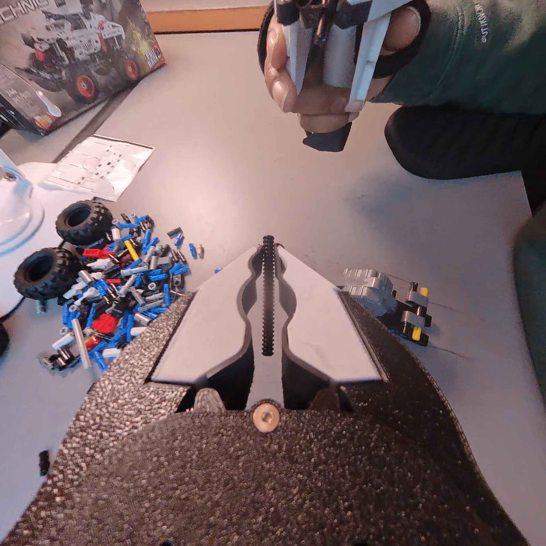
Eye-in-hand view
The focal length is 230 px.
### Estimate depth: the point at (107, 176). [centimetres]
Close to 31.0 centimetres.

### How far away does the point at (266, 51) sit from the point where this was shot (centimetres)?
It's about 15.0 centimetres away.

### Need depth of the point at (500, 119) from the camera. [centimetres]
The point at (500, 119) sits about 25.5 centimetres away.

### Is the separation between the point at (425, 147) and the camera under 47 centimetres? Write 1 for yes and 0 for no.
1

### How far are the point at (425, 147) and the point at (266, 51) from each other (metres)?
Estimated: 0.200 metres.

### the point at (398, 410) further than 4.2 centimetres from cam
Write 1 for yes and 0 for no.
1

